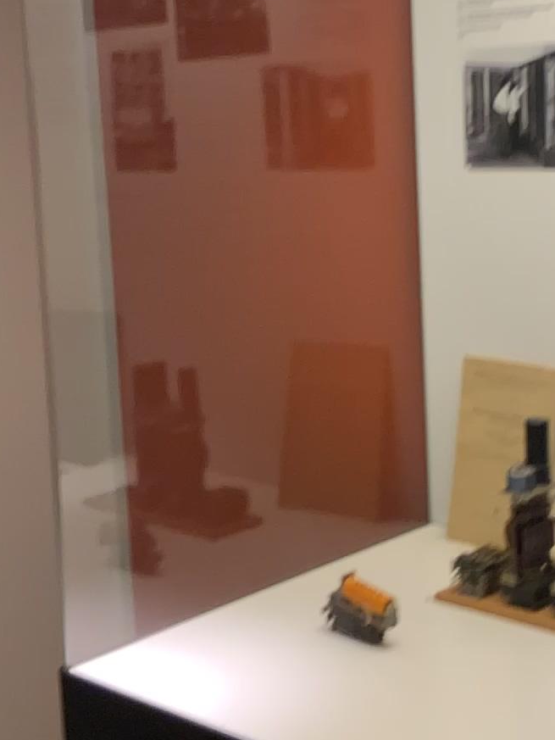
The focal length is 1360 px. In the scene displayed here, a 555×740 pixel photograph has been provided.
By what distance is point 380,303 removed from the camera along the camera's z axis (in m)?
1.82

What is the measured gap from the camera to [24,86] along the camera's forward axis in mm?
2085

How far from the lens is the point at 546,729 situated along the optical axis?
3.85ft

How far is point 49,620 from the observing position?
2241 millimetres

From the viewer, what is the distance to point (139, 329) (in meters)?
2.17

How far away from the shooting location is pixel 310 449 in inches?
76.8

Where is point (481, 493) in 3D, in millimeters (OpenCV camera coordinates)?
(246, 149, 1645)

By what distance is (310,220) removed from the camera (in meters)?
1.88

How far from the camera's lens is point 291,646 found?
1399 mm

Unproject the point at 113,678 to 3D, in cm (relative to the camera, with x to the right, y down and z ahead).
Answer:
(-15, 29, 133)

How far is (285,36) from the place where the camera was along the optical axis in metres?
1.84

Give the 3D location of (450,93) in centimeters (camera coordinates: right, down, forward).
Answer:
(21, -33, 161)
